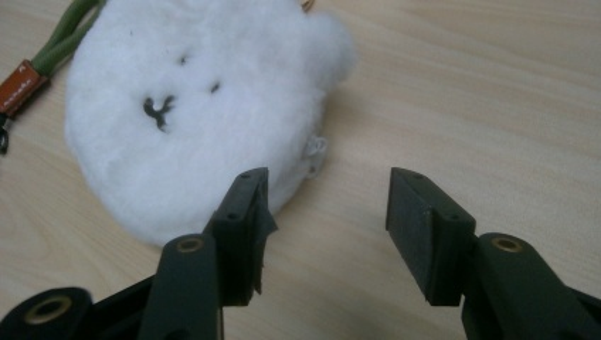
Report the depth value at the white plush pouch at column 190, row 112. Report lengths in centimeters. From the lens, the white plush pouch at column 190, row 112 is about 13.7 centimetres away.
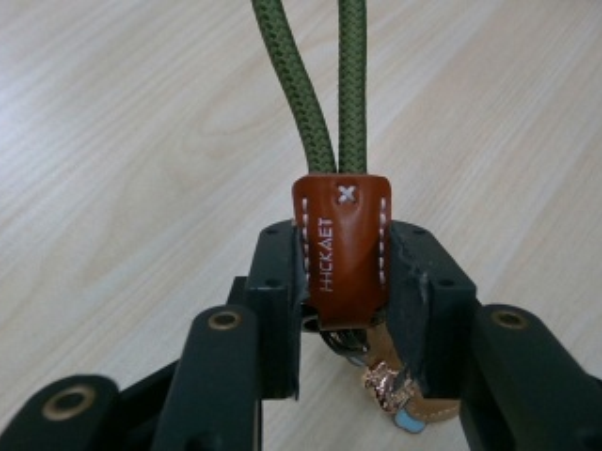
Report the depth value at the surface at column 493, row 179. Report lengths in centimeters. From the lens, the surface at column 493, row 179 is about 18.7 centimetres away.
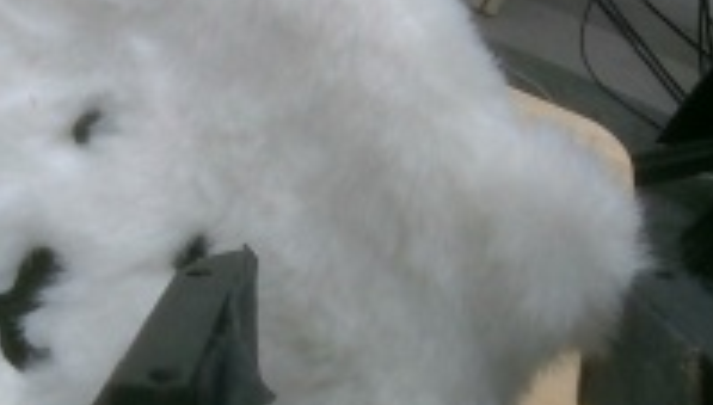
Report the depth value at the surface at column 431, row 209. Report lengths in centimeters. From the lens, the surface at column 431, row 209 is about 10.0 centimetres away.
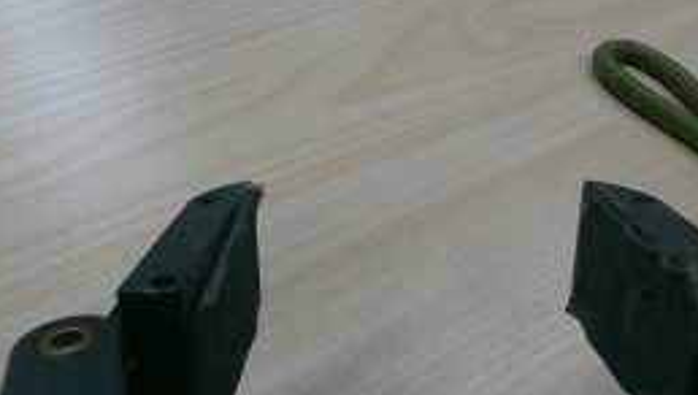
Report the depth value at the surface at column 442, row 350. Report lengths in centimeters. From the lens, the surface at column 442, row 350 is about 13.2 centimetres away.
